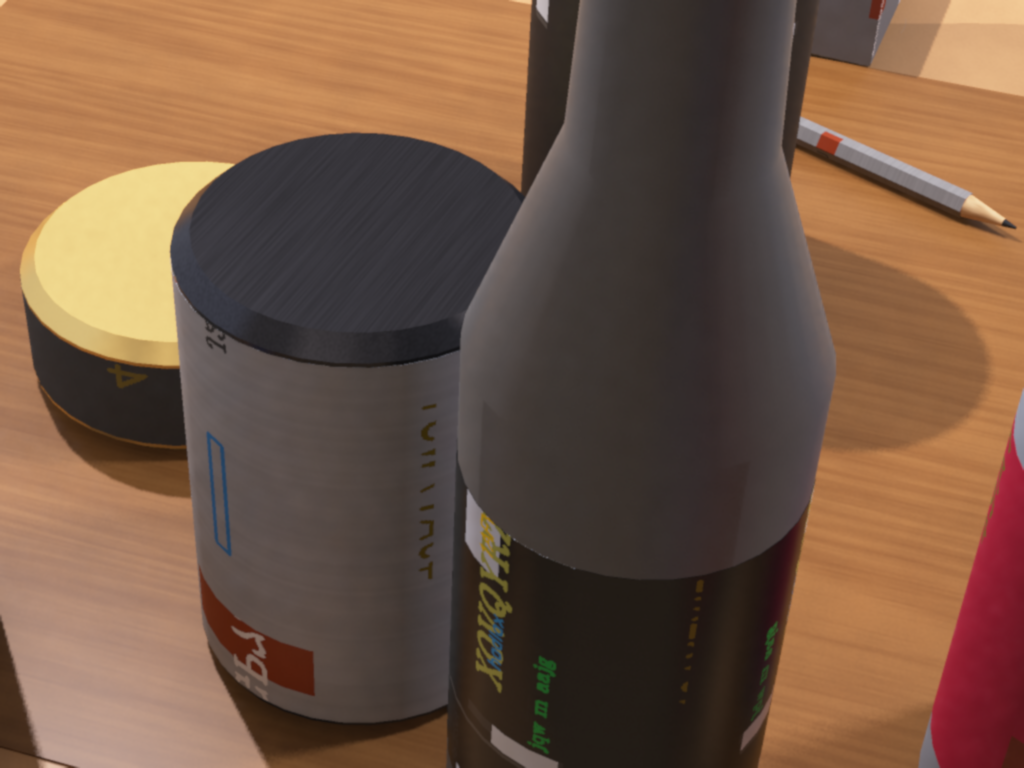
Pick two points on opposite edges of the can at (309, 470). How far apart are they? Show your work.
Physical span ≈ 12.4 cm
Opposite edges: (273, 705), (361, 133)
Apparent span = √((361 - 273)² + (705 - 133)²) = 579 px
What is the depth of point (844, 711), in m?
0.433
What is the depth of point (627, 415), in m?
0.284
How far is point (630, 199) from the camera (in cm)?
27.4
